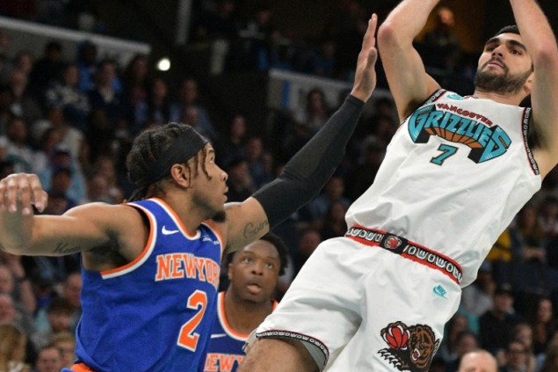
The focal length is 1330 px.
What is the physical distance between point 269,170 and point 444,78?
4138mm

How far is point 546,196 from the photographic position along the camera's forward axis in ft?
57.7

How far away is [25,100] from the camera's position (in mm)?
13738

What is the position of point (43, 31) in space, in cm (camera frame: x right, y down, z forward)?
(-284, -187, 1604)

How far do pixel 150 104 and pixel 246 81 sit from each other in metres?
2.74

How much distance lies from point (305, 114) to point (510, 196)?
38.4 feet

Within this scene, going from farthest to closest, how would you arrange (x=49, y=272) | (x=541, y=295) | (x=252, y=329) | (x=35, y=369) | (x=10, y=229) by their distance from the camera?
1. (x=541, y=295)
2. (x=49, y=272)
3. (x=35, y=369)
4. (x=252, y=329)
5. (x=10, y=229)

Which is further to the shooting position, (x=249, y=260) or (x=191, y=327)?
(x=249, y=260)

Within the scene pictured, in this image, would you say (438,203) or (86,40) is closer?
(438,203)

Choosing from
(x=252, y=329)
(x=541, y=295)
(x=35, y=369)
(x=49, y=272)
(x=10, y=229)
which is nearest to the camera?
(x=10, y=229)

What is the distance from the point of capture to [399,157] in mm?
5181

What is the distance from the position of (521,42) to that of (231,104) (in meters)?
12.6

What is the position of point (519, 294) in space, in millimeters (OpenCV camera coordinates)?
(2625, 1179, 14427)

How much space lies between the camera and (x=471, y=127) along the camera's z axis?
5.18 metres

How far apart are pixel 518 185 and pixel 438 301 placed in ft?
1.86

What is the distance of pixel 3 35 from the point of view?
14390 millimetres

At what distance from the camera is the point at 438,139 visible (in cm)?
518

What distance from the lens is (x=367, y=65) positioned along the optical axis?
19.0 feet

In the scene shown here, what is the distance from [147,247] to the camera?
498 cm

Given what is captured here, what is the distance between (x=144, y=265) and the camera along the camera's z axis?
16.3 feet

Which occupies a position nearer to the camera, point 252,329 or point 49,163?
point 252,329

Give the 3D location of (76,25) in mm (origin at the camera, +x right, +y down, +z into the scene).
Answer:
(-2530, -1994, 16562)

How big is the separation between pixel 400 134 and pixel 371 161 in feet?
33.5
